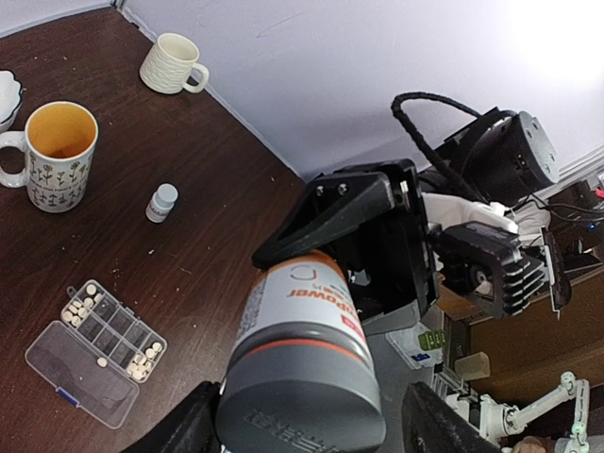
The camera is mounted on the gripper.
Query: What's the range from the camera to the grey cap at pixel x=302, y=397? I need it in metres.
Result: 0.074 m
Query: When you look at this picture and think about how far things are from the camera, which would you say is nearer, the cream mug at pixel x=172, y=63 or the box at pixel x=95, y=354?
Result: the box
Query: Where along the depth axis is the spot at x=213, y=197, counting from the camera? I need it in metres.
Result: 0.519 m
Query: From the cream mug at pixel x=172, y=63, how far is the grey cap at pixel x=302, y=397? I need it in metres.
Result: 0.588 m
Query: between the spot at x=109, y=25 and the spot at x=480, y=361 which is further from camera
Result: the spot at x=480, y=361
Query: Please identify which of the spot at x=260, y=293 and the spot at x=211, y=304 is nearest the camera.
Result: the spot at x=260, y=293
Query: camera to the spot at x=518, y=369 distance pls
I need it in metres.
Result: 2.044 m
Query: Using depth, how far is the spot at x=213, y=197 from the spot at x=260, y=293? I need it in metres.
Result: 0.428 m
